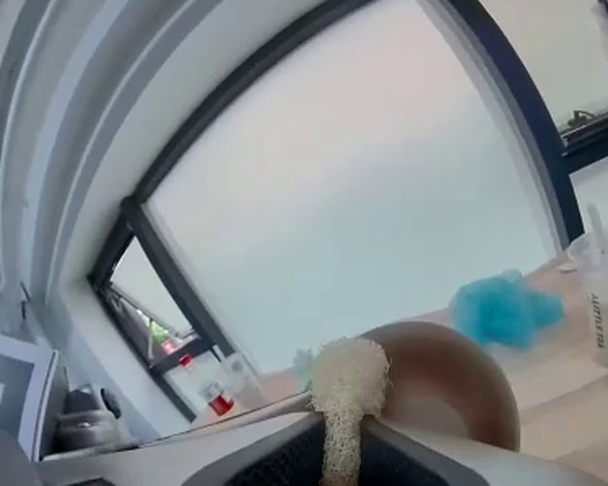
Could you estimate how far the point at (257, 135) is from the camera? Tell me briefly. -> About 96.8 cm from the camera.
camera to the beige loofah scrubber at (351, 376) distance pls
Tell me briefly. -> Depth: 9.4 cm.
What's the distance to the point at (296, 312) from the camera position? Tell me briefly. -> It's 106.8 cm away.
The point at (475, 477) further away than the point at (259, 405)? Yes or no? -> no
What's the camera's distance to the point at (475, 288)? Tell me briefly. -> Around 34.2 cm.
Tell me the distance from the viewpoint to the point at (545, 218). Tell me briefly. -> The point at (545, 218) sits about 62.1 cm away.
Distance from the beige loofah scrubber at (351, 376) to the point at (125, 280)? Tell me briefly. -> Estimated: 193.7 cm.
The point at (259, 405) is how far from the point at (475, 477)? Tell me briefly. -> approx 62.7 cm
